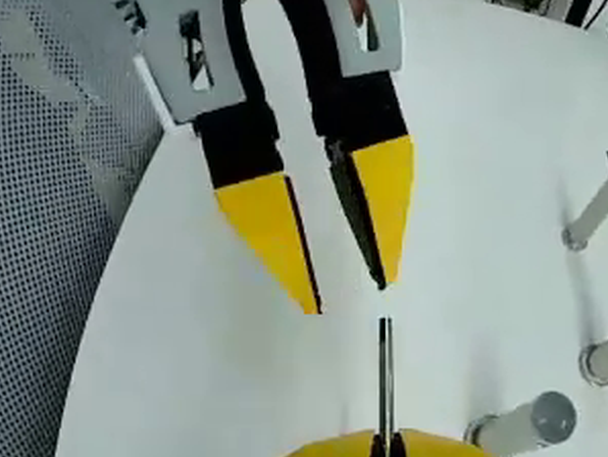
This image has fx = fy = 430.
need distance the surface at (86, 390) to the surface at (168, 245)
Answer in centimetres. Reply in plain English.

The 3D distance between the surface at (86, 390) and the surface at (168, 245) comes to 9.2 cm.

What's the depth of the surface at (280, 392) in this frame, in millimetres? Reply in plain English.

From the lens, the surface at (280, 392) is about 188 mm away.

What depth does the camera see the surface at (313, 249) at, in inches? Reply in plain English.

Measured from the camera, the surface at (313, 249) is 9.1 in away.

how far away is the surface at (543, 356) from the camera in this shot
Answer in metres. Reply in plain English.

The distance from the camera to the surface at (543, 356) is 0.192 m.

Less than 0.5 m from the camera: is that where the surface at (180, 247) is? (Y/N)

Y

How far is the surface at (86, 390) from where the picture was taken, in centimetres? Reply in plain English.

The range from the camera to the surface at (86, 390) is 18.7 cm.

